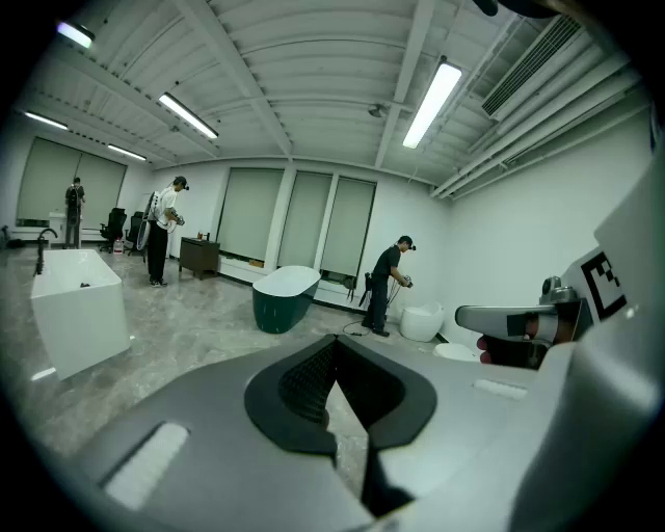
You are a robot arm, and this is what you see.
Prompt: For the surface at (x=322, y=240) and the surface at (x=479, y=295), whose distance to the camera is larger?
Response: the surface at (x=322, y=240)

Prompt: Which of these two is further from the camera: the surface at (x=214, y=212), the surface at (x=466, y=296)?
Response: the surface at (x=214, y=212)

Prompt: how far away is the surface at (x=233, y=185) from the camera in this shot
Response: 3.13 m

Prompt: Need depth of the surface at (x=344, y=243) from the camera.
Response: 3.03 m

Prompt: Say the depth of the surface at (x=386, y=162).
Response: 2.59 m

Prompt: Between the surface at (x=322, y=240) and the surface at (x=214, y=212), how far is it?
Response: 2.65 m

